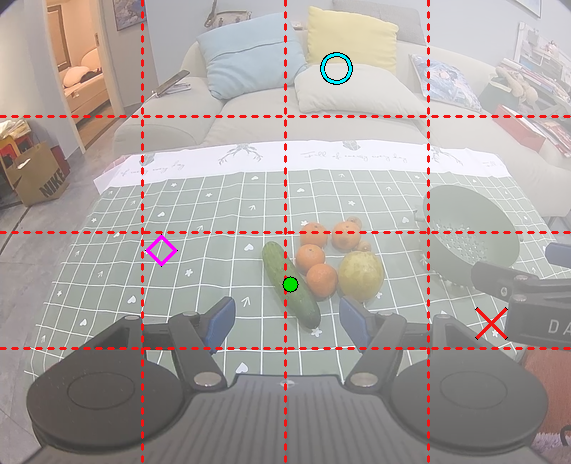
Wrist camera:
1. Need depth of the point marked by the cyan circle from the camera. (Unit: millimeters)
around 882 mm
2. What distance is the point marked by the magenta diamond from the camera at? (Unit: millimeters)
around 435 mm
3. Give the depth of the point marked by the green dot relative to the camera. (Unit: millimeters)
around 347 mm
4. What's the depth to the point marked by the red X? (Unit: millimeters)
around 314 mm
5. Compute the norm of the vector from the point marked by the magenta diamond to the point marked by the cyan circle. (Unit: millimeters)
around 922 mm
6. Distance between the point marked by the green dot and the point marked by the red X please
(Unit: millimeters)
around 330 mm
